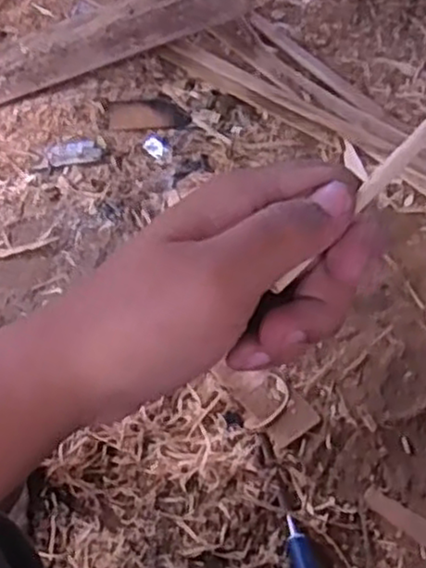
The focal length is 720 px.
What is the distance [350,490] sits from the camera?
753mm

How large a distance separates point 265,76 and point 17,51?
1.279 ft

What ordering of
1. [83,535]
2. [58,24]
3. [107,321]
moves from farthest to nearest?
[58,24] > [83,535] > [107,321]

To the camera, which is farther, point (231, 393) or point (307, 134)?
point (307, 134)

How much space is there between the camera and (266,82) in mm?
1064

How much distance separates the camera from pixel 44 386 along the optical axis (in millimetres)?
240

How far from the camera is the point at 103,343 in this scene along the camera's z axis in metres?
0.230

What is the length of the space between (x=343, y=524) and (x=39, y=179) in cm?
58.1

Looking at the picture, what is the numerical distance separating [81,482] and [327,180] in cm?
56.3

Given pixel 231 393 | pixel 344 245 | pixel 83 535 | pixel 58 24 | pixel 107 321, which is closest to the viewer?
pixel 107 321

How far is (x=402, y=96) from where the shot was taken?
1.081 metres

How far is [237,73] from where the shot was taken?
107.8 centimetres

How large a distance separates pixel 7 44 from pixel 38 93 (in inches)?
5.27

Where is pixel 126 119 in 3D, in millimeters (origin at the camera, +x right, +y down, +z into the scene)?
(-126, -237, 1039)

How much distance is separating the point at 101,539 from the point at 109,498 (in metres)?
0.043

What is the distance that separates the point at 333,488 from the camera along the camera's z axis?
751 mm

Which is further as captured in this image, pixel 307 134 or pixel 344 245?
pixel 307 134

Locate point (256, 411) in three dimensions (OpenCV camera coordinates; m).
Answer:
(0.045, 0.136, 0.774)

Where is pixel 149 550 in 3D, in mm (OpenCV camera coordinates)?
(-63, 261, 702)

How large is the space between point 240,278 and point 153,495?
1.824 ft

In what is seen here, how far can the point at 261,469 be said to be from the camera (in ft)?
2.439

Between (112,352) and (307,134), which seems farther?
(307,134)

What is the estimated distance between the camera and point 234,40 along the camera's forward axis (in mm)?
1132
